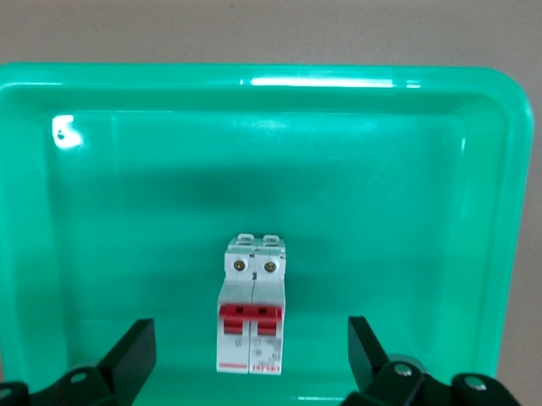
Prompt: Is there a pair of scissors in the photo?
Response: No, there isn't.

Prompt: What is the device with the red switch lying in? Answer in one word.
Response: Tray

Prompt: What's the as-the-crow-flies distance from the point at <491, 99> to the circuit breaker at <252, 315>? No need to be exact.
Response: 18cm

Prompt: Quick one: depth of the circuit breaker at <252, 315>? No need to be exact.
Response: 17cm

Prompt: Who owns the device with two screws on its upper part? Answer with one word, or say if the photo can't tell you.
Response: Unknown

